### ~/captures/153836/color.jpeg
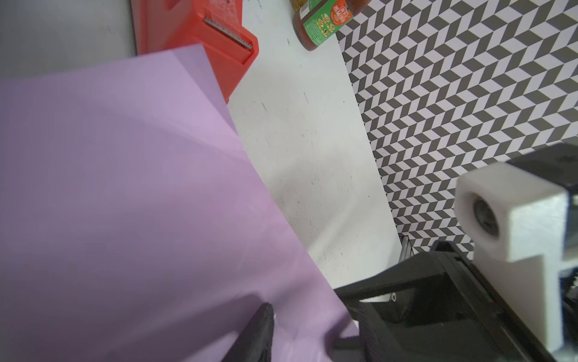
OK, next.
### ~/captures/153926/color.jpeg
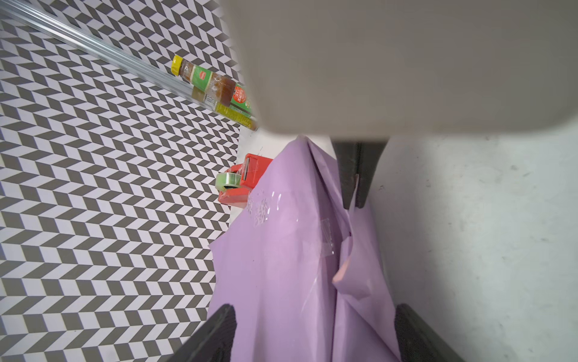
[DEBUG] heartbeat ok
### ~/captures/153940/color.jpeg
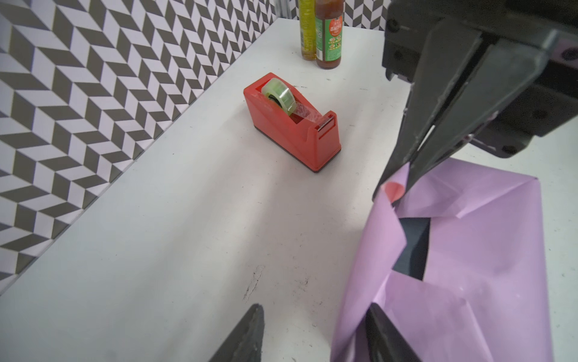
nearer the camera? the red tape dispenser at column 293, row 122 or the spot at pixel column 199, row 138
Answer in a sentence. Between the red tape dispenser at column 293, row 122 and the spot at pixel column 199, row 138, the one closer to the camera is the red tape dispenser at column 293, row 122.
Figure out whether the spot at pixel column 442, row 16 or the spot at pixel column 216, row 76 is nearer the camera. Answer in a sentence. Between the spot at pixel column 216, row 76 and the spot at pixel column 442, row 16, the one closer to the camera is the spot at pixel column 442, row 16.
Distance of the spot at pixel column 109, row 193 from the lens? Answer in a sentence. The distance from the camera to the spot at pixel column 109, row 193 comes out to 32.7cm.
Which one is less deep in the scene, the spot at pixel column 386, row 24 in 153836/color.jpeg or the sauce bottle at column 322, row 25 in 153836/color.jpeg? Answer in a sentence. Between the spot at pixel column 386, row 24 in 153836/color.jpeg and the sauce bottle at column 322, row 25 in 153836/color.jpeg, the one that comes first in depth is the sauce bottle at column 322, row 25 in 153836/color.jpeg.
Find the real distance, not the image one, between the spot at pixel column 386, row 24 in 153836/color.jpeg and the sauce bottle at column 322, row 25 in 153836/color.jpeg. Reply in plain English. Straight-line distance, the spot at pixel column 386, row 24 in 153836/color.jpeg to the sauce bottle at column 322, row 25 in 153836/color.jpeg: 26.8cm.
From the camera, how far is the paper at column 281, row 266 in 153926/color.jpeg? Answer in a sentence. The photo places the paper at column 281, row 266 in 153926/color.jpeg at a depth of 11.7cm.
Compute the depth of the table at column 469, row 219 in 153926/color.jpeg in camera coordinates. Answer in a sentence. Seen from the camera, the table at column 469, row 219 in 153926/color.jpeg lies at a depth of 11.6cm.
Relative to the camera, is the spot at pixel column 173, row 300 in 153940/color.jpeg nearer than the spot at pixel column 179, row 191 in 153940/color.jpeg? Yes
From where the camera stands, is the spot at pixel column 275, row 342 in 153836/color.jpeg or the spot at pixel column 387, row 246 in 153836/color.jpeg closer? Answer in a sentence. Comparing the spot at pixel column 275, row 342 in 153836/color.jpeg and the spot at pixel column 387, row 246 in 153836/color.jpeg, the smaller distance from the camera belongs to the spot at pixel column 275, row 342 in 153836/color.jpeg.
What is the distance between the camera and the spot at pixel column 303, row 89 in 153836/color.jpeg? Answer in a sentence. Measured from the camera, the spot at pixel column 303, row 89 in 153836/color.jpeg is 32.1cm away.
